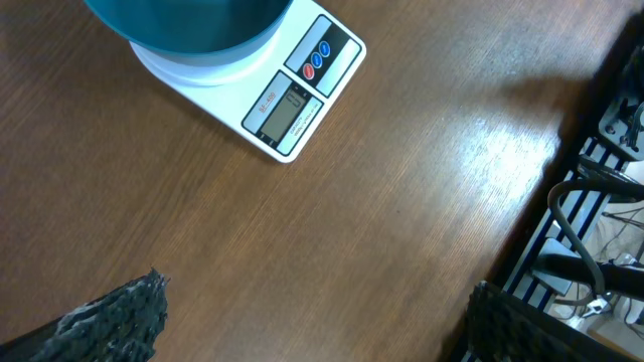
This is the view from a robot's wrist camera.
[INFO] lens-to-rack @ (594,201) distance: 14.6 inches
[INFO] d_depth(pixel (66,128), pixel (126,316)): 9.3 inches
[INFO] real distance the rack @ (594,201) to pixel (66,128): 22.3 inches
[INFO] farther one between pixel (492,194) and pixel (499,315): pixel (492,194)
